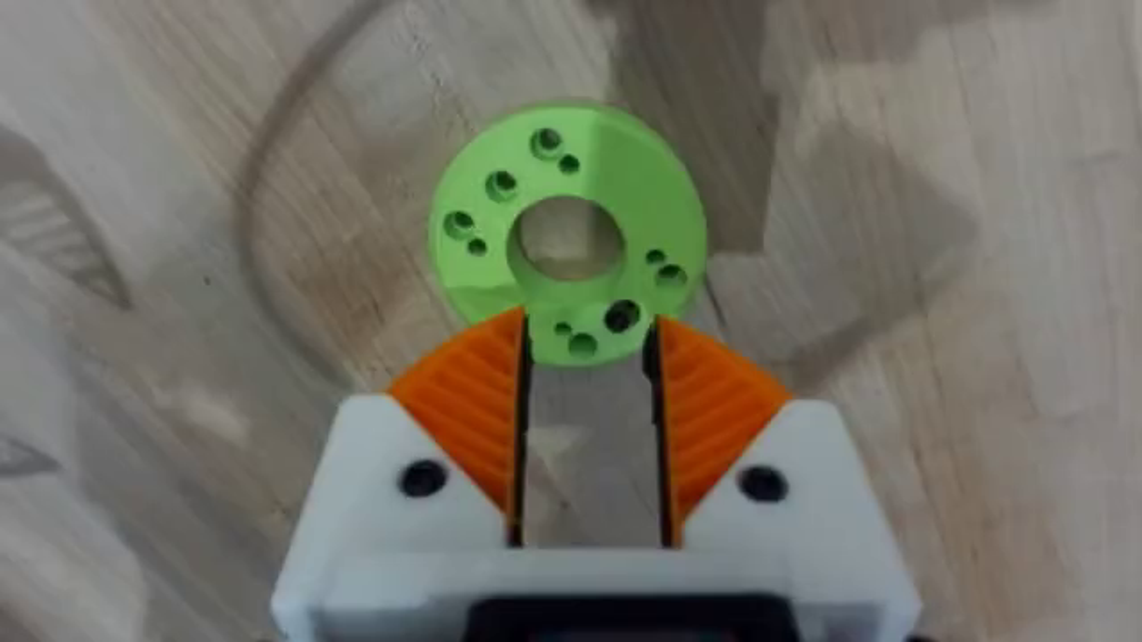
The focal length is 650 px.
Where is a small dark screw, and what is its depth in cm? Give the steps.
Pixel: (425, 475)
Edge pixels: (400, 478), (446, 478)
Size in the image = 446 - 400 = 46 px
Physical size: about 1.0 cm
Depth = focal length * physical size / size in the image = 650 * 1.0 / 46 = 14.1 cm
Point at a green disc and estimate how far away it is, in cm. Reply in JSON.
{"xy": [580, 150], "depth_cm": 19.2}
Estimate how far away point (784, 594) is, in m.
0.112
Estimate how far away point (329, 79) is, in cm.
20.6
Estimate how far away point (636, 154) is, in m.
0.192
